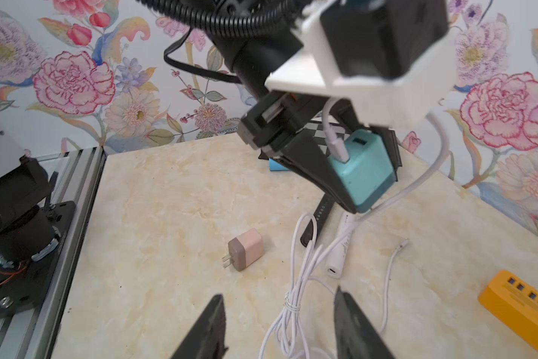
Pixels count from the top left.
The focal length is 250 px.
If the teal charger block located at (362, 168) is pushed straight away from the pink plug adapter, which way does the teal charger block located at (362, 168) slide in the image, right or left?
right
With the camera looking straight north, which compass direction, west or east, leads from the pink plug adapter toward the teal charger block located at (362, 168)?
east
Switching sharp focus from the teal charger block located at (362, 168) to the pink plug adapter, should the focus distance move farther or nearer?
farther
